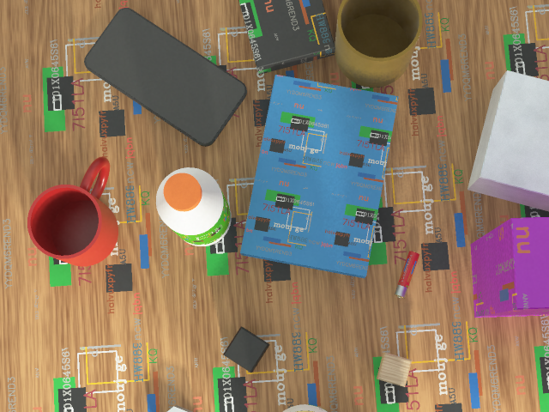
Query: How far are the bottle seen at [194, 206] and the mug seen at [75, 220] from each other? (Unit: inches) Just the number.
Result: 8.0
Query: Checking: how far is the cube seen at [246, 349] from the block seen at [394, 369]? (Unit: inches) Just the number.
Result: 5.4
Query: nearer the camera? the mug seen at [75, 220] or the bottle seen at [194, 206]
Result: bottle
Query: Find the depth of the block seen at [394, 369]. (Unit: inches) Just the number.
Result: 37.5
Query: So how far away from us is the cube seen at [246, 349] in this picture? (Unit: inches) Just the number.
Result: 37.6
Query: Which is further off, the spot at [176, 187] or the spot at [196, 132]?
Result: spot at [196, 132]
